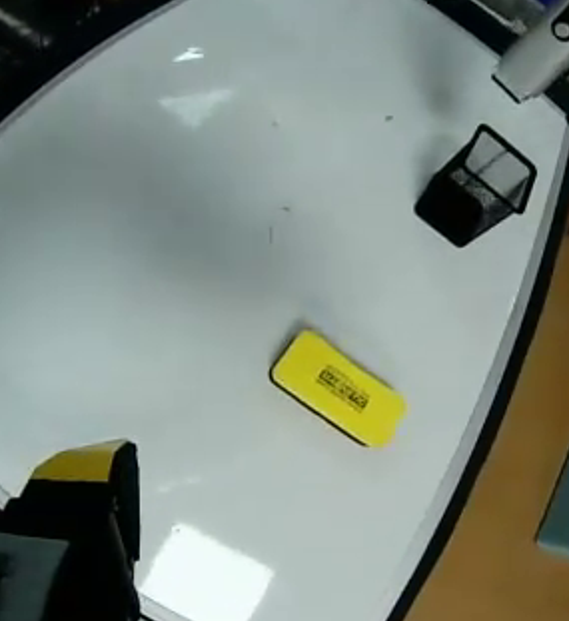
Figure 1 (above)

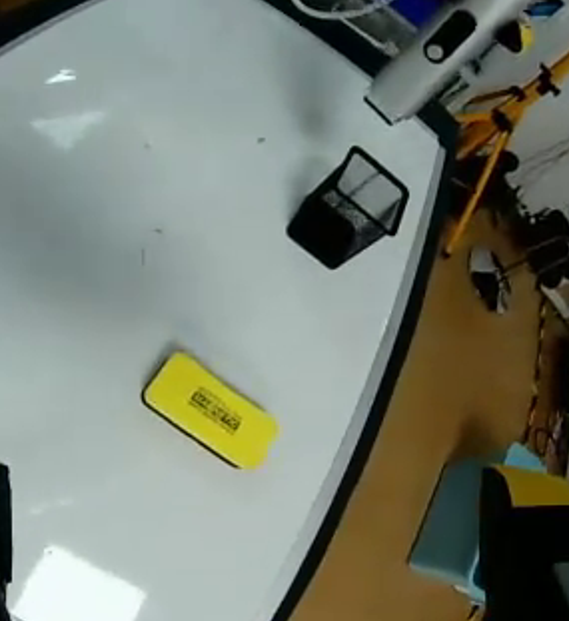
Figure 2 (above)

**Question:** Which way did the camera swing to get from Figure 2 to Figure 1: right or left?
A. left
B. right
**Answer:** A. left

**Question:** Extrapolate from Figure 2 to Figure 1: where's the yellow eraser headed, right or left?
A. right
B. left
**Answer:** A. right

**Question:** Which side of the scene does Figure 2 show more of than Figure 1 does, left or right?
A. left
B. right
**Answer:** B. right

